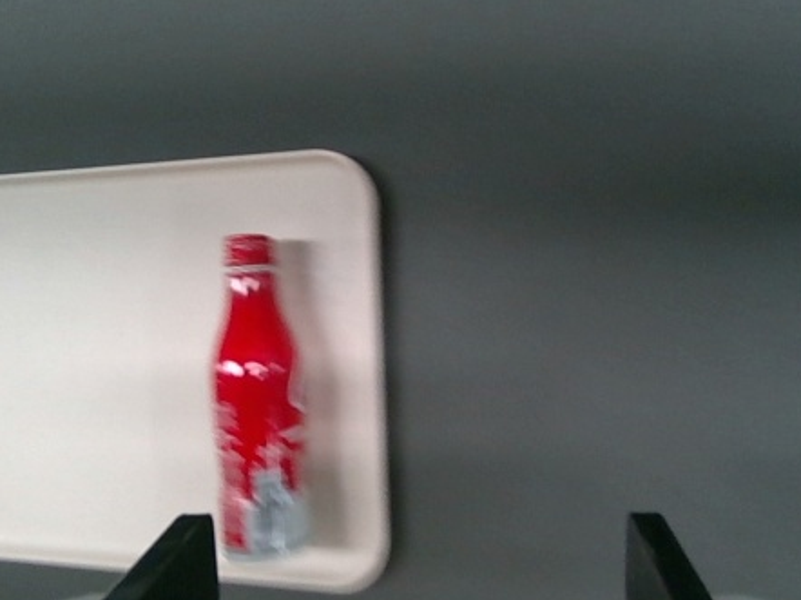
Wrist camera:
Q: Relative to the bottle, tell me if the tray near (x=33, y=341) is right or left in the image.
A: left
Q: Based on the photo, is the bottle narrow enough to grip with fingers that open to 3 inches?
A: yes
